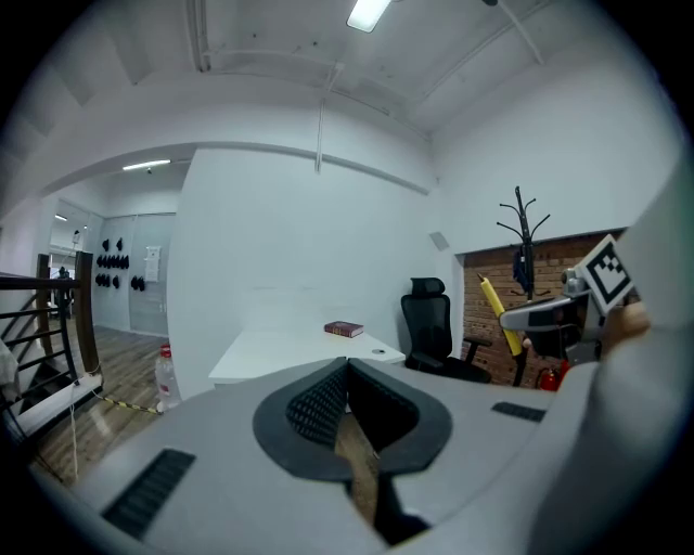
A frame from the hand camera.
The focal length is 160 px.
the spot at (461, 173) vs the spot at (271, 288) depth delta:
0.36 m
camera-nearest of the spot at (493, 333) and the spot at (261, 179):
the spot at (261, 179)
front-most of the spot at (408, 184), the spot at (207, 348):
the spot at (207, 348)
